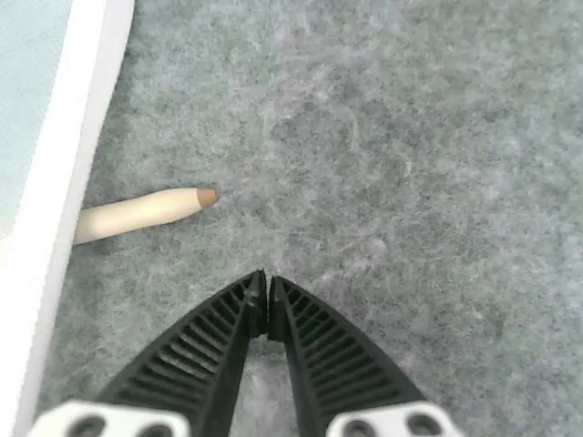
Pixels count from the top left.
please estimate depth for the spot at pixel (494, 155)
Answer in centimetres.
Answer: Approx. 14.3 cm
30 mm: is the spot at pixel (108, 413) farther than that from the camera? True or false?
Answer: True
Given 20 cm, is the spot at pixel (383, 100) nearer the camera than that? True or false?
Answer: True
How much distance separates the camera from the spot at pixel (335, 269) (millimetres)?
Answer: Approx. 140 mm
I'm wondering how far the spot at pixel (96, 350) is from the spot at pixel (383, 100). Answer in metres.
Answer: Approx. 0.134 m
